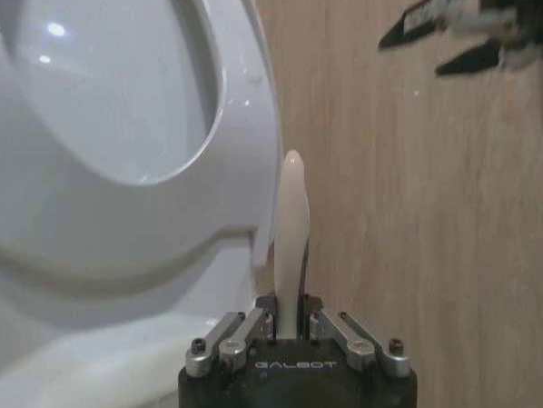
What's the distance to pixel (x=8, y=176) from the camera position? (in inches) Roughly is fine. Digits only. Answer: 8
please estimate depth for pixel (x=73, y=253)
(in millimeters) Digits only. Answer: 247
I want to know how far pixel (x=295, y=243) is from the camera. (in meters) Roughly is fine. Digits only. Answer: 0.17
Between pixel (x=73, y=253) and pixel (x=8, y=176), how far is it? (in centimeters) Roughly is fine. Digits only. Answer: 6
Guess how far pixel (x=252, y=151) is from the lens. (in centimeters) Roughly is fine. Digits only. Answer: 36
